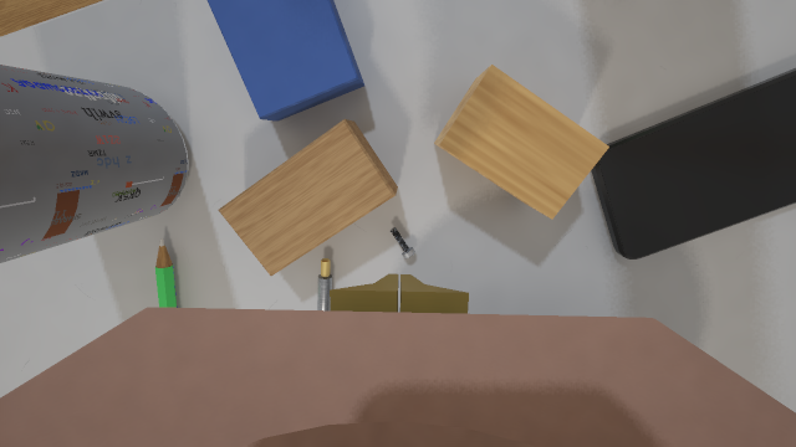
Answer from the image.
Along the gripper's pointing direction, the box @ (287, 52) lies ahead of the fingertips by 31 mm.
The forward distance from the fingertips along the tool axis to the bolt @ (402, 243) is 52 mm.
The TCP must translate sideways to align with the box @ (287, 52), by 52 mm to the left.
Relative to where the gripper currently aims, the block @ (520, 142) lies 53 mm to the right and 59 mm up.
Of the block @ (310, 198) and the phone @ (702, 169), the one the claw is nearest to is the block.
